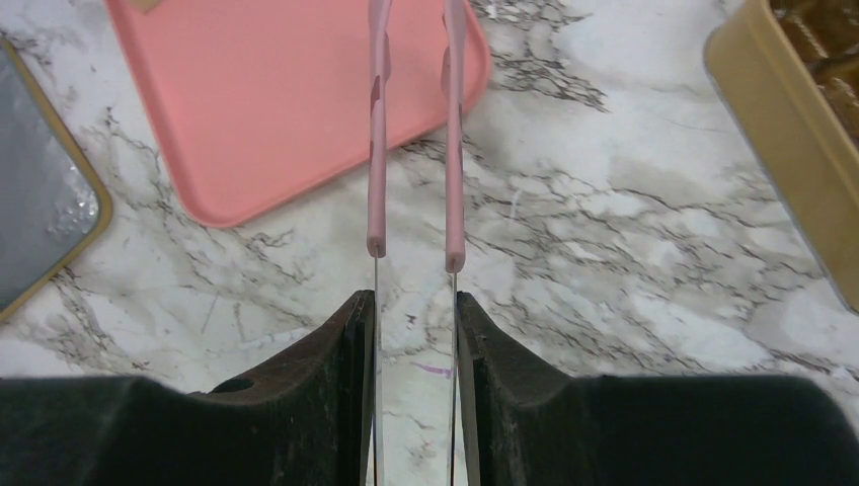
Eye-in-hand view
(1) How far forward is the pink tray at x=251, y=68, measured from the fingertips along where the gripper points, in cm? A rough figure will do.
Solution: 20
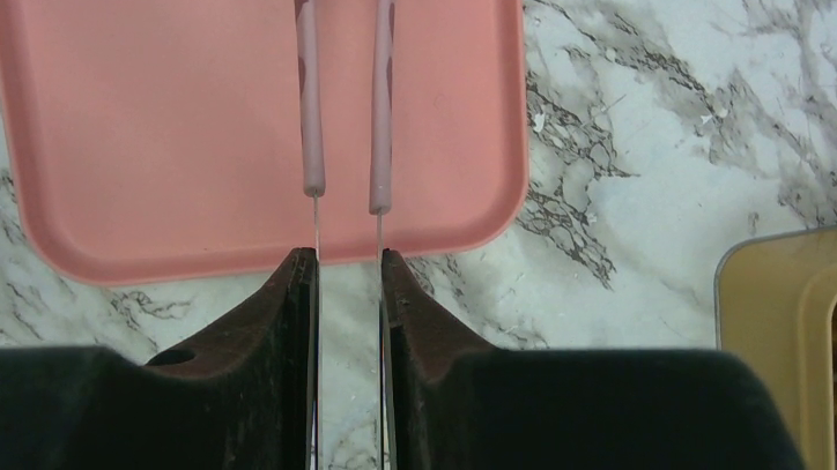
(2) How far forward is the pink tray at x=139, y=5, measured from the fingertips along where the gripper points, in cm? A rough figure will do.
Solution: 12
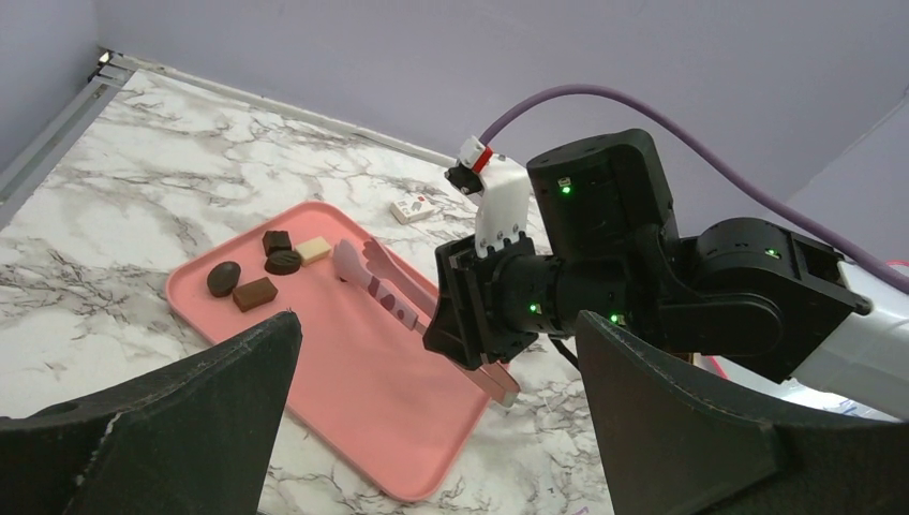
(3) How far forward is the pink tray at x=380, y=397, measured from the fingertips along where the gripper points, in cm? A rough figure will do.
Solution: 10
